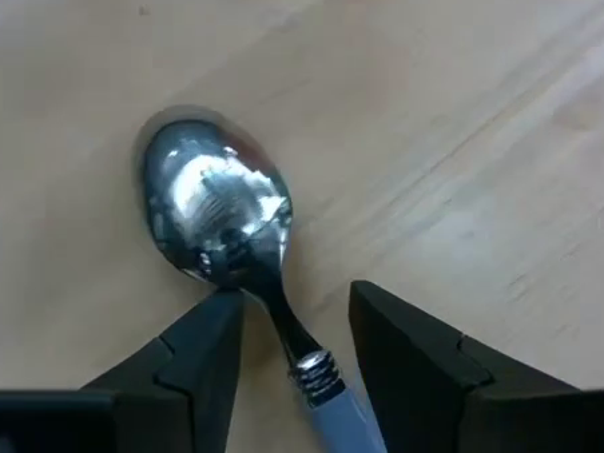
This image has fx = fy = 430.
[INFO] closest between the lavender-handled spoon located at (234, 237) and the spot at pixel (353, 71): The lavender-handled spoon located at (234, 237).
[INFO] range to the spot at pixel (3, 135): 104 millimeters.
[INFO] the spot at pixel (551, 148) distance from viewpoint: 120 millimeters.
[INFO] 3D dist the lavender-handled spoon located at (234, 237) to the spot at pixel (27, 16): 83 millimeters.
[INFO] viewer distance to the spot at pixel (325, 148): 113 millimeters.
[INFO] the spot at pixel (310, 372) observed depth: 97 millimeters.
